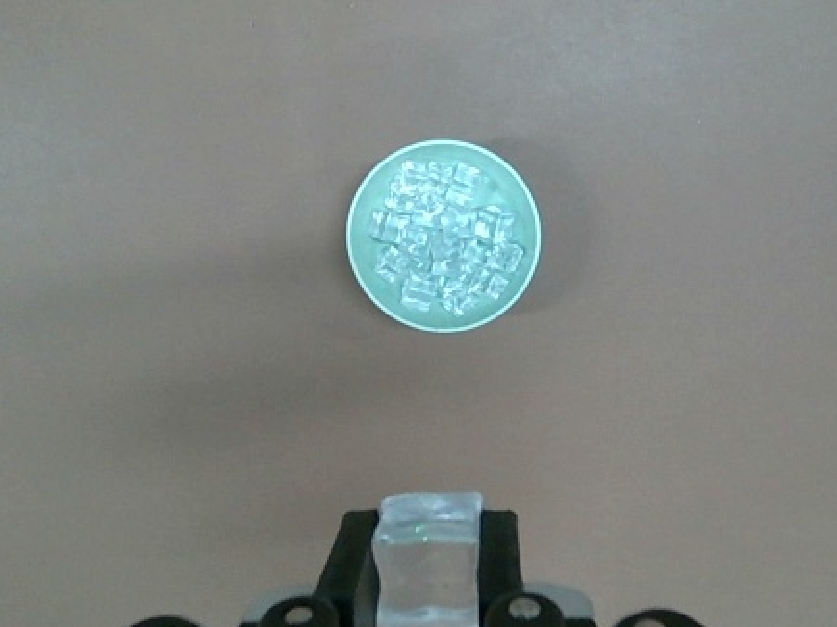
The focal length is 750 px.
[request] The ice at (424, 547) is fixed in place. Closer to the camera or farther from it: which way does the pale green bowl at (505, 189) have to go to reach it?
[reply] closer
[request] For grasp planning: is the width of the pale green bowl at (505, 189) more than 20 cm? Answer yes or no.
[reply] no
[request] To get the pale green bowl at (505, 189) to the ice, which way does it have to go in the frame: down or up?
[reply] down
